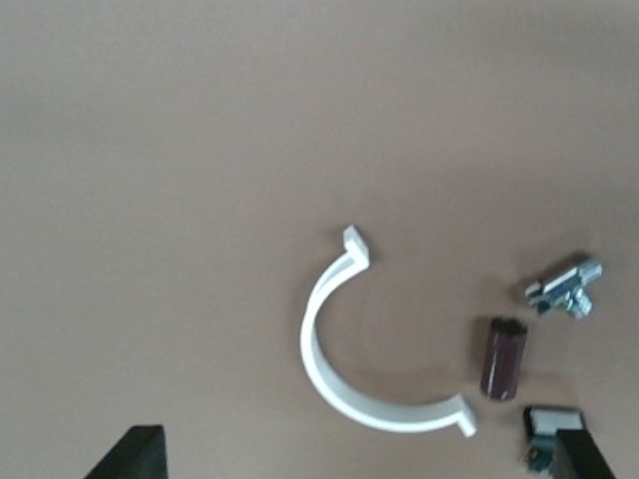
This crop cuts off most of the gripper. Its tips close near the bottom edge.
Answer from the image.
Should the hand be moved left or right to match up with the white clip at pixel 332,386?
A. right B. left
B
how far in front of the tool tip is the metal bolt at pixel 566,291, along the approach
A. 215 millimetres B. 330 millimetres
B
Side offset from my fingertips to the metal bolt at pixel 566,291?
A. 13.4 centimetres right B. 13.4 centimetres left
A
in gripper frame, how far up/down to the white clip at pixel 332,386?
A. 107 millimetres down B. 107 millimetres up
A
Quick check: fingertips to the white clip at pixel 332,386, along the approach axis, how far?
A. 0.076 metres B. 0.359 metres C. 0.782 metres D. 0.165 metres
B
